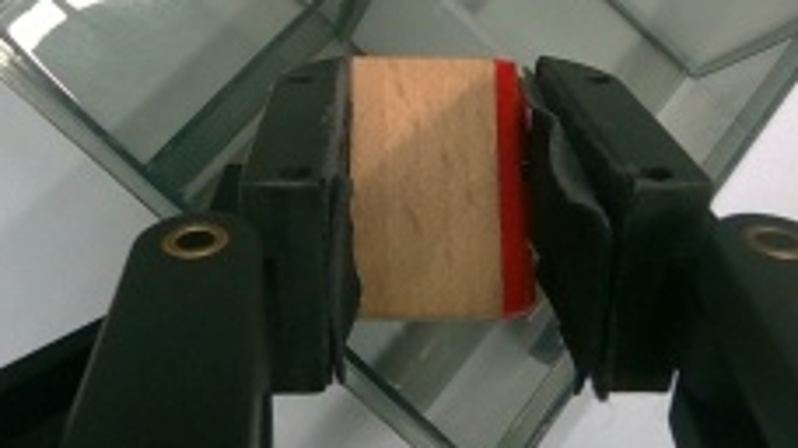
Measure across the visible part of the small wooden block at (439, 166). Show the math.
Physical size: about 3.2 cm
Endpoints: (435, 62), (446, 317)
Size in the image = sqrt((446 - 435)^2 + (317 - 62)^2) = 255 px
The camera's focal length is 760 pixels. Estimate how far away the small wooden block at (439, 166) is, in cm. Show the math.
Depth = focal length * physical size / size in the image = 760 * 3.2 / 255 = 9.5 cm
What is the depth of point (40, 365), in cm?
7.1
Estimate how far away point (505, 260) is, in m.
0.09
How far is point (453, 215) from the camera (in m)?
0.09
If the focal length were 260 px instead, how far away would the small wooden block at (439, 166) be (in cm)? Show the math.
Depth = focal length * physical size / size in the image = 260 * 3.2 / 255 = 3.3 cm
